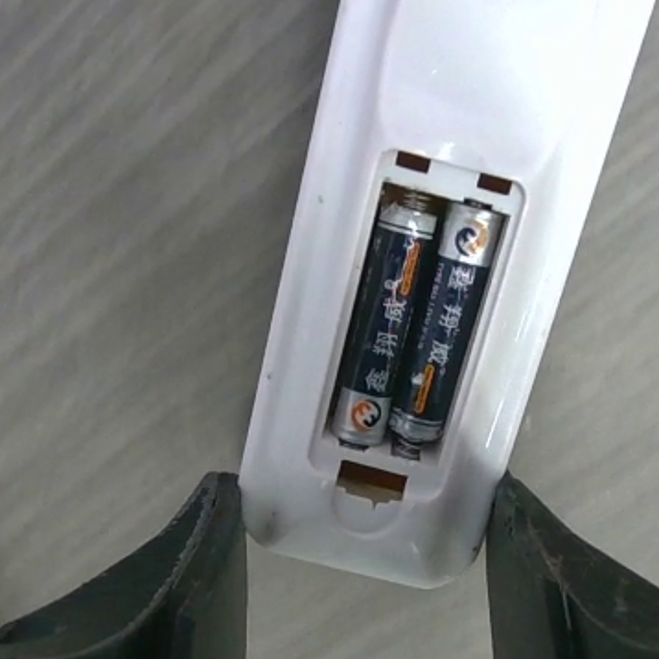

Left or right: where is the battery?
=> right
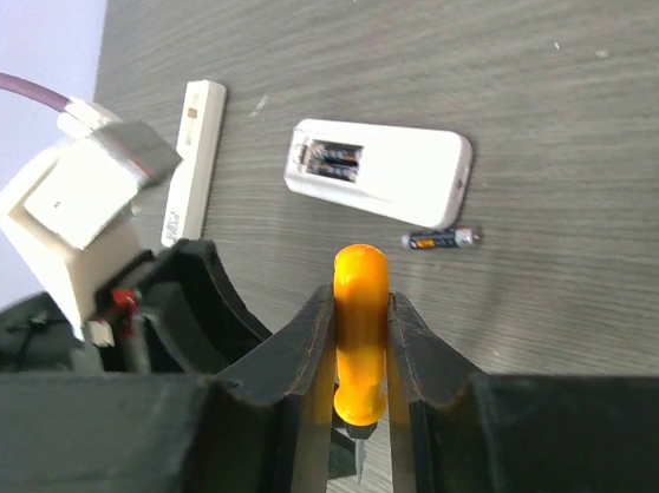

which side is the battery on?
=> right
